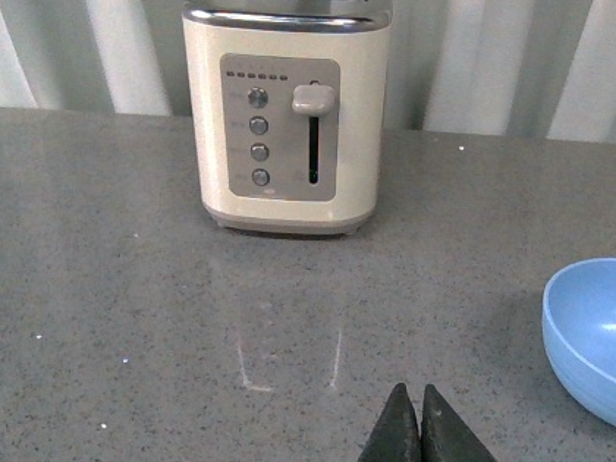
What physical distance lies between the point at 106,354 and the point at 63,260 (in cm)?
13.0

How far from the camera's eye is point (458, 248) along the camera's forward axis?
0.490 meters

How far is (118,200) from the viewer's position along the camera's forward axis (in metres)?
0.568

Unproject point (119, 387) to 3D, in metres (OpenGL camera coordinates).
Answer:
(-0.112, -0.094, -0.350)

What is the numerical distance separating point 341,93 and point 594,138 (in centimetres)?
43.5

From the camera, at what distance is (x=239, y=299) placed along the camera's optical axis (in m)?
0.427

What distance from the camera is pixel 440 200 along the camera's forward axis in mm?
569

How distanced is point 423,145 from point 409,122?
57 mm

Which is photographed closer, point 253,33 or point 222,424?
point 222,424

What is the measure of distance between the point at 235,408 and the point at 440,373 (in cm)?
12.8

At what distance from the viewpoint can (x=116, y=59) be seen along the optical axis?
72.1 centimetres

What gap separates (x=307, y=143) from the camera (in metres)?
0.438

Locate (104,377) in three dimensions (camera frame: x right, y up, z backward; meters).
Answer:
(-0.123, -0.089, -0.358)

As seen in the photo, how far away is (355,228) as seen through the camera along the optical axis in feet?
1.609

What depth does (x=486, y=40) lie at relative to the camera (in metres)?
0.657

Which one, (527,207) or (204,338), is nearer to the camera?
(204,338)

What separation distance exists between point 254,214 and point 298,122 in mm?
87

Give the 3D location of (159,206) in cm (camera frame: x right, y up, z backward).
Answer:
(-13.6, 2.2, -55.5)

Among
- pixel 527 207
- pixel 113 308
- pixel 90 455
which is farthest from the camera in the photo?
pixel 527 207

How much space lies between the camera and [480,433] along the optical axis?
314 millimetres

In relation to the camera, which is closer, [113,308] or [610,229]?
[113,308]

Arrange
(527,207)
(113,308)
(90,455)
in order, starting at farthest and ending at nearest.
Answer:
(527,207) → (113,308) → (90,455)

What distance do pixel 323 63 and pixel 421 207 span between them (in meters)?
0.198
